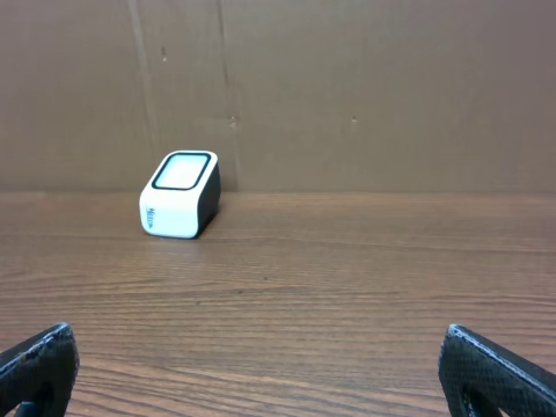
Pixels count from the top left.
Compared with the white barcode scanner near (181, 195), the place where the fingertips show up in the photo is lower.
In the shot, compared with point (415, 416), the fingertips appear higher.
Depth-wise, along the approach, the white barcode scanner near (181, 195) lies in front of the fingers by 396 millimetres.
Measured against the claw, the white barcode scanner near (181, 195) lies left.
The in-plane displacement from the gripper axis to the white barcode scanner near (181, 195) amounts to 104 millimetres to the left and 125 millimetres down.
